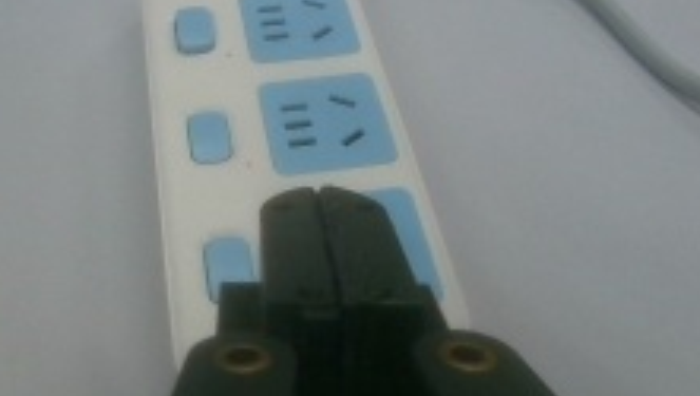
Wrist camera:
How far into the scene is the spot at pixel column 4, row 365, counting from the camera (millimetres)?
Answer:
176 millimetres
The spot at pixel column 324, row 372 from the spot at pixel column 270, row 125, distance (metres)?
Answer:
0.120 metres
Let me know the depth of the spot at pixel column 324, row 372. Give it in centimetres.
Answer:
8.3 centimetres
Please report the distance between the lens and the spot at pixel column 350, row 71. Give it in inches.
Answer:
8.2 inches
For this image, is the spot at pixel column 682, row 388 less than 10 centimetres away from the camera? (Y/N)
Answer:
N
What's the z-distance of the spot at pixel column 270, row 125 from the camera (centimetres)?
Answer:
19.4 centimetres
